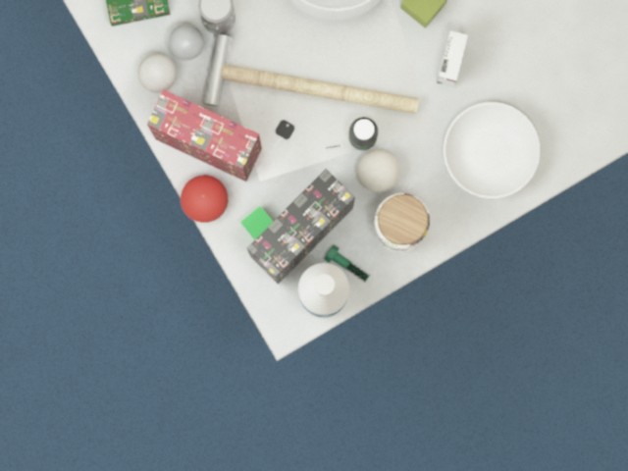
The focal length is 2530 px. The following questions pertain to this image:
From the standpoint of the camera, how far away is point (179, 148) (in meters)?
3.93

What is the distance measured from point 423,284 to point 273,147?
773mm

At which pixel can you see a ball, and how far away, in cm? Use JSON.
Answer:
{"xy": [157, 73], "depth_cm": 392.5}

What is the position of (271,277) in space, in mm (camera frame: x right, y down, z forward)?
(-66, 65, 3929)

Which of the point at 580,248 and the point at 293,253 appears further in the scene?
the point at 580,248

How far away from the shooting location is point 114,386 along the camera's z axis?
4.65 metres

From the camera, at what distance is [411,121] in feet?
13.06

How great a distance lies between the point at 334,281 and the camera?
3.73m

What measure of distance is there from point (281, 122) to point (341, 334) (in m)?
0.78

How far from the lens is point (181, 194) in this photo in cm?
393.1

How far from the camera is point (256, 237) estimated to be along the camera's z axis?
392.9 cm

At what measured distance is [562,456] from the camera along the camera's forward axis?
464.5 centimetres

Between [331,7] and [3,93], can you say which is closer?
[331,7]

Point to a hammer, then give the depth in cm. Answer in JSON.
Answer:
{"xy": [291, 83], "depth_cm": 396.0}

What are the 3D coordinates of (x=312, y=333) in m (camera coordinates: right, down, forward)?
(-0.002, 0.153, 3.958)

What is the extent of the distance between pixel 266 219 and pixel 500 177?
0.38m

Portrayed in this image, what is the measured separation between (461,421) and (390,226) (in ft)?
2.97

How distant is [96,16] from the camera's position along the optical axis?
3.99 metres
